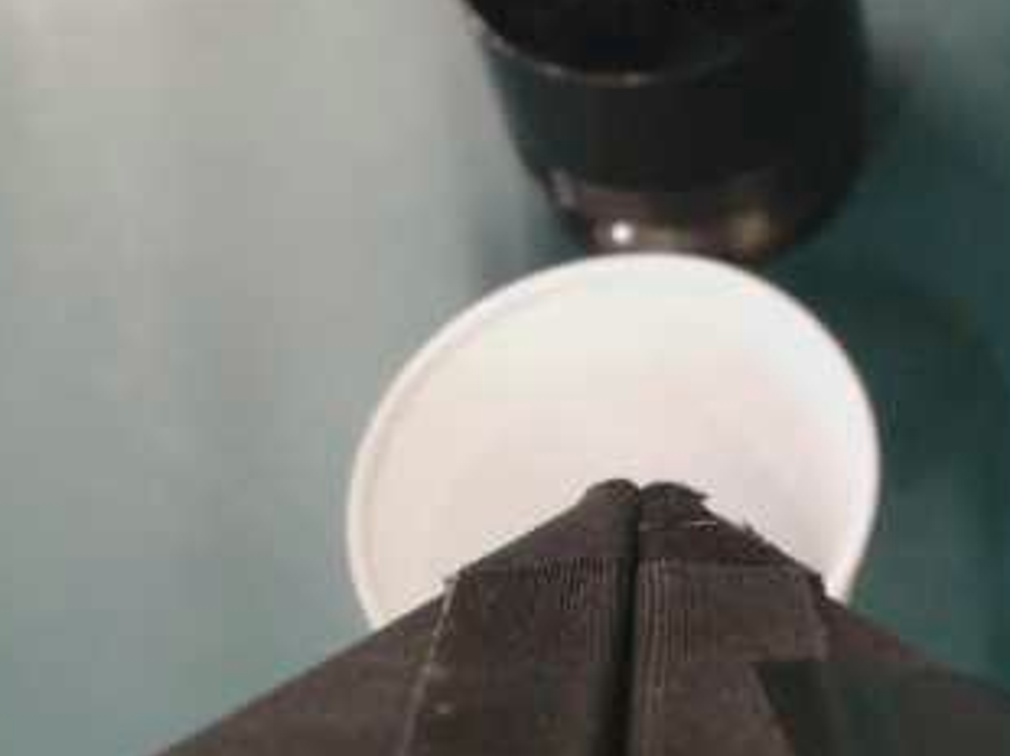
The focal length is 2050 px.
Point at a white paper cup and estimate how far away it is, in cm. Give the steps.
Location: (643, 369)
Opposite edges: (360, 448), (871, 418)
Apparent size = sqrt((871 - 360)^2 + (448 - 418)^2) = 512 px
Real size ≈ 7.8 cm
Distance = focal length * real size / apparent size = 2050 * 7.8 / 512 = 31.2 cm
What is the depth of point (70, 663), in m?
0.378
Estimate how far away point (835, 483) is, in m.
0.300
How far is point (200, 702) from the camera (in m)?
0.370
